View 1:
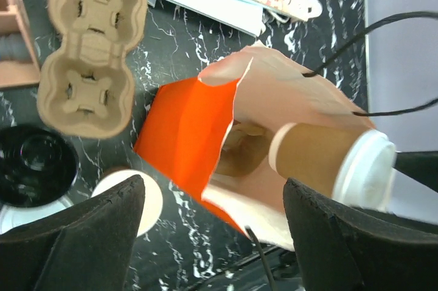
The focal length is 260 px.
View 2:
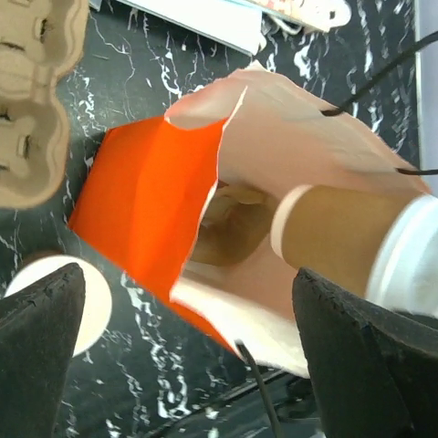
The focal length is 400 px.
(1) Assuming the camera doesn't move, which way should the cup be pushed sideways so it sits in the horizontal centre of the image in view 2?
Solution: Left
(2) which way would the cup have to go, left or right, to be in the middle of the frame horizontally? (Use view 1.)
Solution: Left
